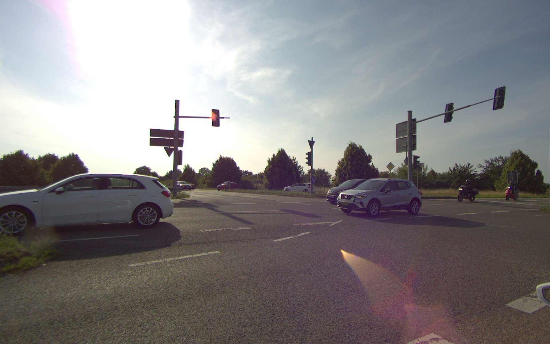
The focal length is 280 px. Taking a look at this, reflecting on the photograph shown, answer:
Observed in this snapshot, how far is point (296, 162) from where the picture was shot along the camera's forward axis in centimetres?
7023

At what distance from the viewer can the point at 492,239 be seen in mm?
7120

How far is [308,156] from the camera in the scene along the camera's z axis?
929 inches

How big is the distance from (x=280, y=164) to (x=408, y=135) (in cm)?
2889

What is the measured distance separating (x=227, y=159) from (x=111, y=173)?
181 ft

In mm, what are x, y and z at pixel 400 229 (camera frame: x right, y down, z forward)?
(3628, 1553, 8285)

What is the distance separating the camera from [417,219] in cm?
1029

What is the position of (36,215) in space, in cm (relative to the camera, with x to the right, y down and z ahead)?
(-552, 91, 649)

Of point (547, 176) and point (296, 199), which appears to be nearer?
point (296, 199)

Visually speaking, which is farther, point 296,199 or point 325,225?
point 296,199

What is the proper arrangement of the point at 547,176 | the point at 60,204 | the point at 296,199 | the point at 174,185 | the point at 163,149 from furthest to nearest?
the point at 547,176, the point at 163,149, the point at 296,199, the point at 174,185, the point at 60,204

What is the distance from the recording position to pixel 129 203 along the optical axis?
7.43 metres

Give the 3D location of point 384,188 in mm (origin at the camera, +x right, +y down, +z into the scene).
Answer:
(4524, 595, 11897)

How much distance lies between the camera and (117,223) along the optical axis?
7.87 meters

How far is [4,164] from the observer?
33.1 metres

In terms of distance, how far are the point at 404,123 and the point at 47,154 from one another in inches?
2776

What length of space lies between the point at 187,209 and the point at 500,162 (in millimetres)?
74762

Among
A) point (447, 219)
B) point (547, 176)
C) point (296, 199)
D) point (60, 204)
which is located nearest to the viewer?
point (60, 204)

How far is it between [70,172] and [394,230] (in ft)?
188

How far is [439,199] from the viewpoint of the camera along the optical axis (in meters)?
21.4

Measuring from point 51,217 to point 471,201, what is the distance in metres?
22.5

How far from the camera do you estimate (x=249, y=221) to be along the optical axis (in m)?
8.98

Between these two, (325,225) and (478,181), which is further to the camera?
(478,181)
